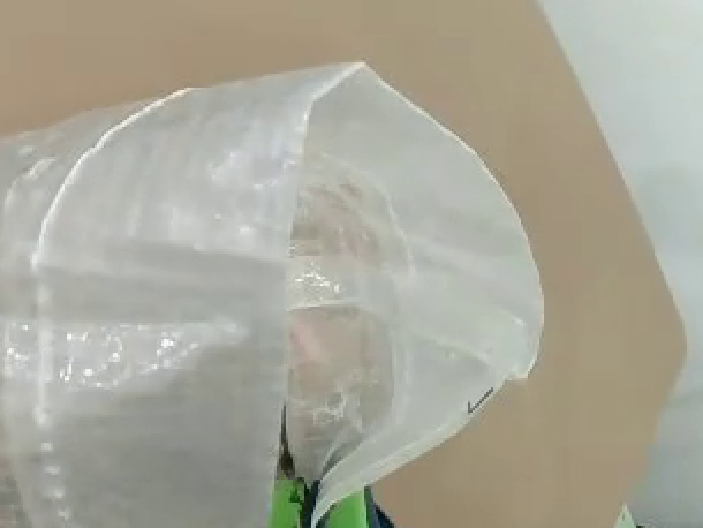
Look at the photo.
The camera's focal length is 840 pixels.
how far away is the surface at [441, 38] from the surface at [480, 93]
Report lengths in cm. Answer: 5.5 centimetres
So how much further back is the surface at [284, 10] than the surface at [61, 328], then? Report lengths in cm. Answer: 35.7 centimetres
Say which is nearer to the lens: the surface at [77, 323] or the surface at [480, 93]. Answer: The surface at [77, 323]
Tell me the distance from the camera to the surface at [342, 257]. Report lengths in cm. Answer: 14.3 centimetres
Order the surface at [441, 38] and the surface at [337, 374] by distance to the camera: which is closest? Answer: The surface at [337, 374]
